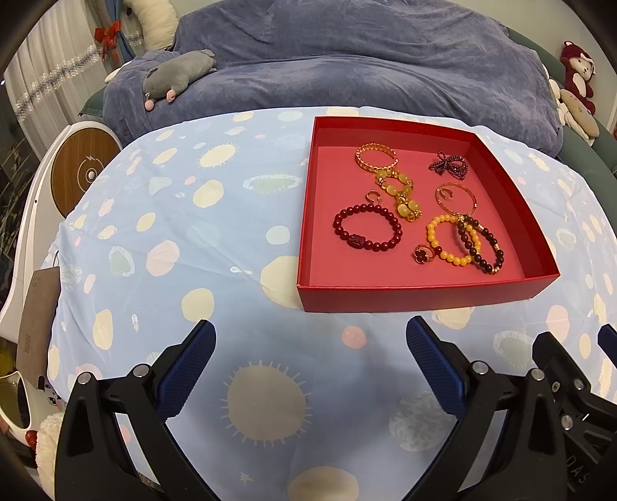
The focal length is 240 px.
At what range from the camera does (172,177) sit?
0.313 metres

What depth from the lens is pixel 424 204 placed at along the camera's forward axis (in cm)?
24.2

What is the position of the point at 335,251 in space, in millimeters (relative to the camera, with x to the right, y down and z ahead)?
(24, 1, 215)

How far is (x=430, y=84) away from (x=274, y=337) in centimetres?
96.6

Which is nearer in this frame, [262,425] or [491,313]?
[262,425]

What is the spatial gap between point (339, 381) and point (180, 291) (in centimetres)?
16.3

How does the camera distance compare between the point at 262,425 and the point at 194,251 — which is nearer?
the point at 262,425

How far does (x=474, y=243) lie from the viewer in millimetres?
204

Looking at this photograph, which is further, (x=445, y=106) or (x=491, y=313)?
(x=445, y=106)

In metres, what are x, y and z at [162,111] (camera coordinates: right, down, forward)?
(-0.638, -0.606, 0.759)

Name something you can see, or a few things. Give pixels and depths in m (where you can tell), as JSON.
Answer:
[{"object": "shallow red tray", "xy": [420, 298], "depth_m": 0.152}, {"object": "dark red bead bracelet", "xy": [364, 227]}, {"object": "yellow bead bracelet", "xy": [452, 241]}, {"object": "gold chain bracelet", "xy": [375, 157]}, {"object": "dark brown bead bracelet", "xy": [481, 246]}, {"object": "grey plush toy", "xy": [173, 78], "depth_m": 0.706}]

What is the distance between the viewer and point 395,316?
0.177 meters

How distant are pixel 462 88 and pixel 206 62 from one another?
1.202 meters

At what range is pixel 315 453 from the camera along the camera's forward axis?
122mm

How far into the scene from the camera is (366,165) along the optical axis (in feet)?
0.895

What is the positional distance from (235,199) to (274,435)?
245 mm

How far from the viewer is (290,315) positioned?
0.607ft

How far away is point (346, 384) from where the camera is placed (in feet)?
0.497
